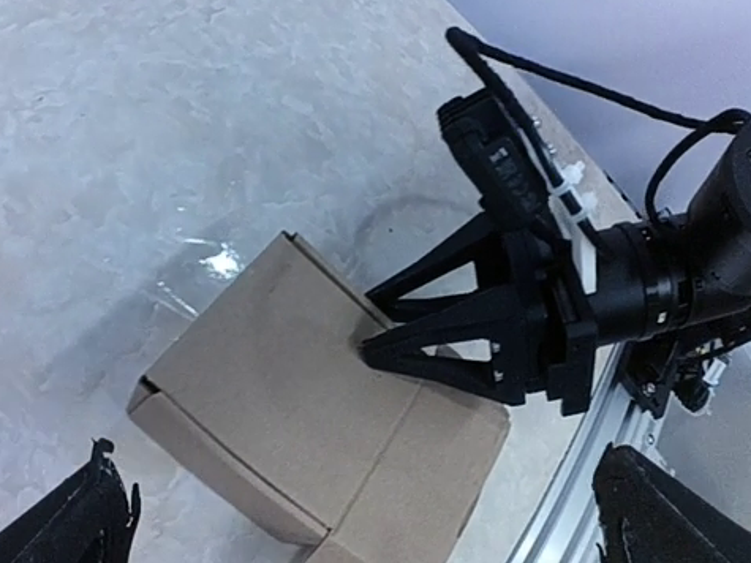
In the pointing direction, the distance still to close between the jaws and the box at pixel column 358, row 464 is 9.6 cm.
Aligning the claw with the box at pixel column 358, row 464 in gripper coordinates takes 0.1 cm right and 11.4 cm down.
